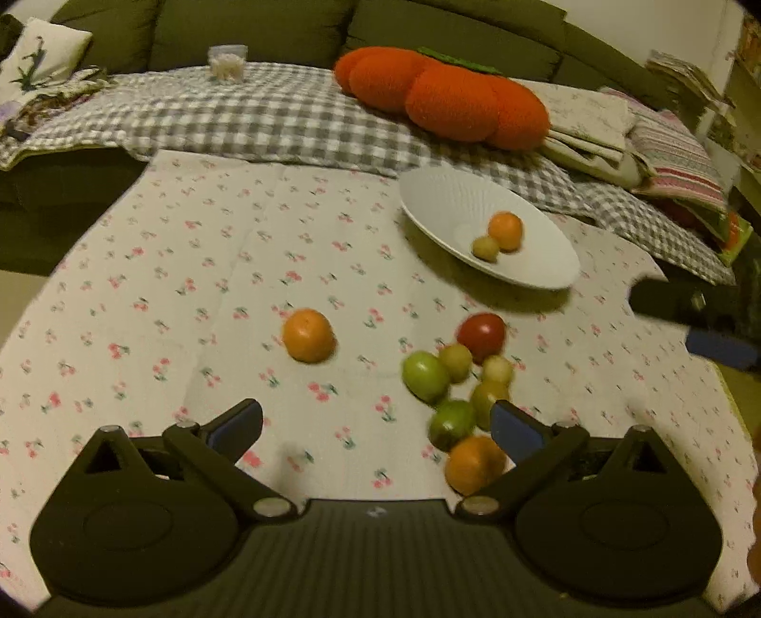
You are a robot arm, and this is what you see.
If someone at the camera is told to take the rightmost of the two, which do they pick, the large green fruit at (425, 376) or the lone orange at (308, 335)?
A. the large green fruit
B. the lone orange
Answer: A
Is it untrue that the glossy red tomato at (481, 330) is not right of the lone orange at (308, 335)?
A. no
B. yes
Answer: B
